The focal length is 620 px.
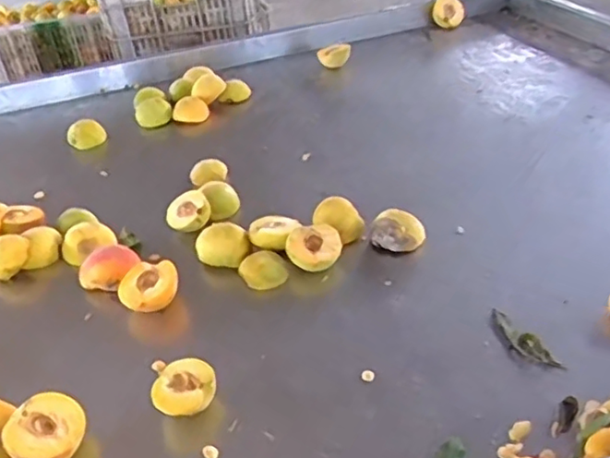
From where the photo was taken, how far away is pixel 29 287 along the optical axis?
793 millimetres

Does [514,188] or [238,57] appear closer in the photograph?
[514,188]

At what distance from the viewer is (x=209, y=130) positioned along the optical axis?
1.100 m

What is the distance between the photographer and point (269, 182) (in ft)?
3.126

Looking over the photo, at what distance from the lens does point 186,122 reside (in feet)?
3.701

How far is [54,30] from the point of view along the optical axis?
265.1 centimetres

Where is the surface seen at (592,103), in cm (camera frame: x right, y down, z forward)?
(47.0, -20.4, 101.8)

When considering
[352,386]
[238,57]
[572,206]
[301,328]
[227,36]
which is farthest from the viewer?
[227,36]

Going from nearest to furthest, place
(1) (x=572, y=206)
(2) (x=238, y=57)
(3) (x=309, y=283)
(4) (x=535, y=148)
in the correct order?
(3) (x=309, y=283), (1) (x=572, y=206), (4) (x=535, y=148), (2) (x=238, y=57)

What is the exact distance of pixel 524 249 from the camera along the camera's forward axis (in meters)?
0.720

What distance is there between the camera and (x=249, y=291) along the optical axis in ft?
2.371

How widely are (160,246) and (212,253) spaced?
0.307 ft

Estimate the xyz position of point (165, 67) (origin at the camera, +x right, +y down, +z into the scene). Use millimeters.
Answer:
(-305, -352, 1366)

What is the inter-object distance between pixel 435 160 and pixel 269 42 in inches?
27.39

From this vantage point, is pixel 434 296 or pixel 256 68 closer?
pixel 434 296

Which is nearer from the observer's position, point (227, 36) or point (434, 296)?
point (434, 296)

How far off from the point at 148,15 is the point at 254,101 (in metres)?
0.550

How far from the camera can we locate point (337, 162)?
3.141 ft

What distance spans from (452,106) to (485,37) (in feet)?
1.566

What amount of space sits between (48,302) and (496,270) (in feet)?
1.733

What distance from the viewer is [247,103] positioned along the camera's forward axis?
3.910ft

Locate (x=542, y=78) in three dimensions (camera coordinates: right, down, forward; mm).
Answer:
(442, -279, 1163)

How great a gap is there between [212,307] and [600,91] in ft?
2.478
